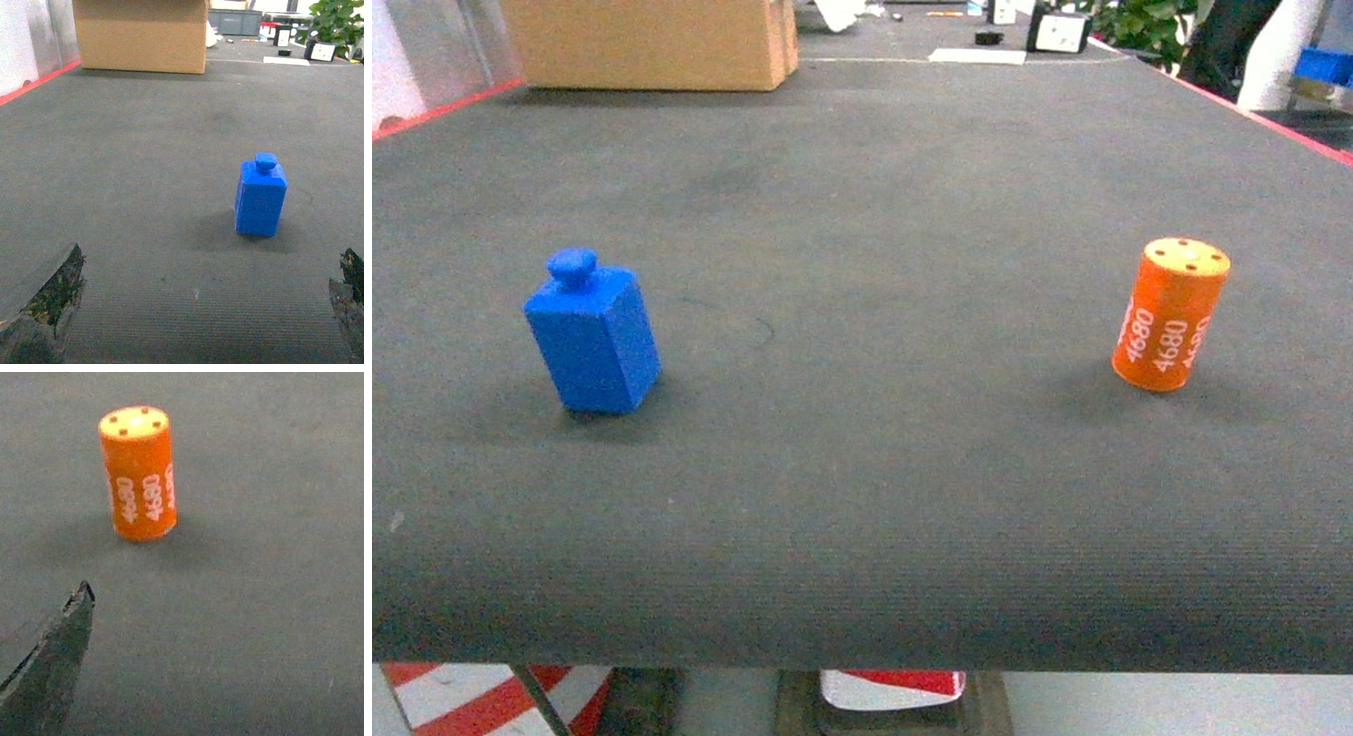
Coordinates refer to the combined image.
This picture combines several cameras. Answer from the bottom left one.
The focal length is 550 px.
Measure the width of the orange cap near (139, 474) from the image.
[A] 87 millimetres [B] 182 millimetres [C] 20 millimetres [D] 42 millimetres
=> [D] 42 millimetres
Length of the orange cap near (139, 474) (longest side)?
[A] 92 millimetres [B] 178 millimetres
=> [A] 92 millimetres
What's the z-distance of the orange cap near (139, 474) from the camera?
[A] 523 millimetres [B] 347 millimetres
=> [B] 347 millimetres
